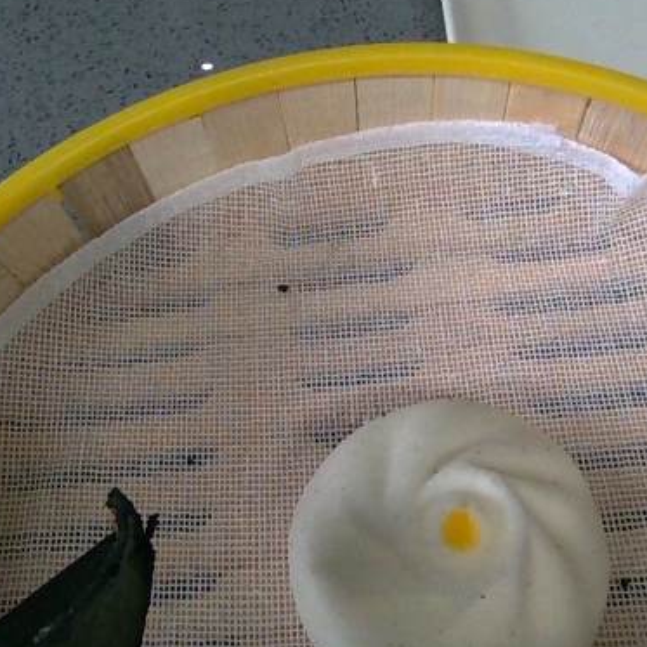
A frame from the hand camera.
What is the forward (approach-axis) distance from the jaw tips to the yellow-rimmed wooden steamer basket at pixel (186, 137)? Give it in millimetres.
about 81mm
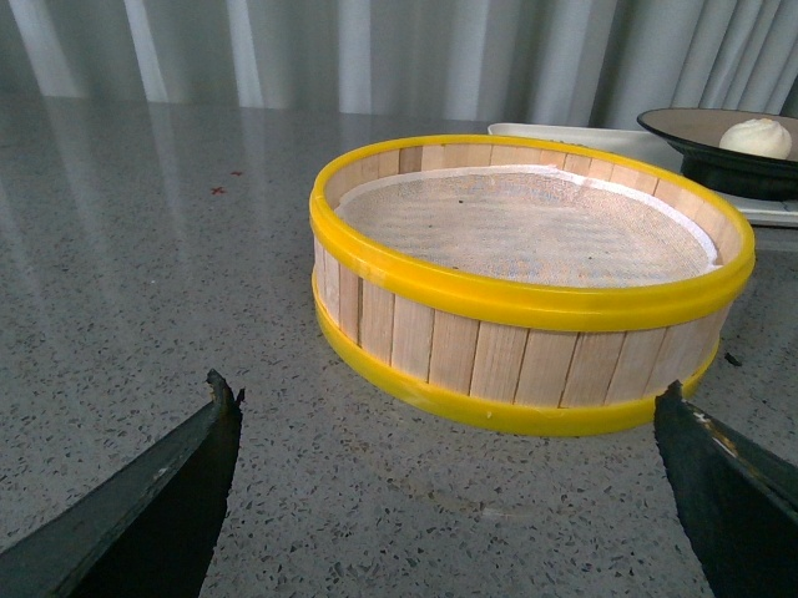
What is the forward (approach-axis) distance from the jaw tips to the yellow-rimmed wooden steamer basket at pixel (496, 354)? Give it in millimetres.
about 74mm
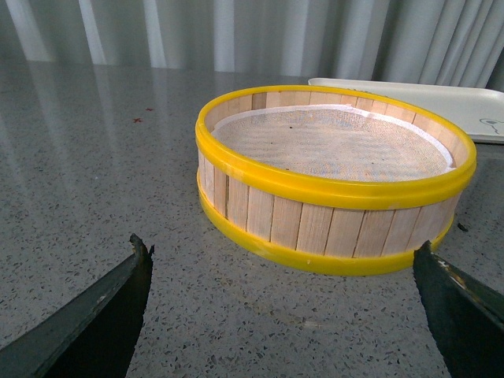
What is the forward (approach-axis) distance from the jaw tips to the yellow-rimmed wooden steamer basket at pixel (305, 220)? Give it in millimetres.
about 75mm
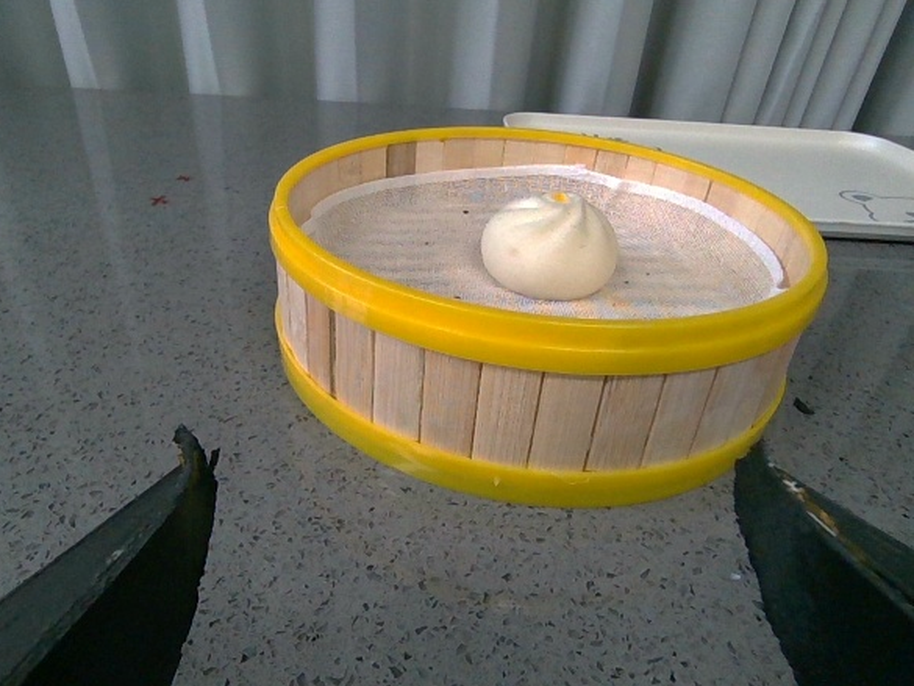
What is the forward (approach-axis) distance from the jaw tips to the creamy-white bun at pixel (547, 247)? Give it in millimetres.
about 160mm
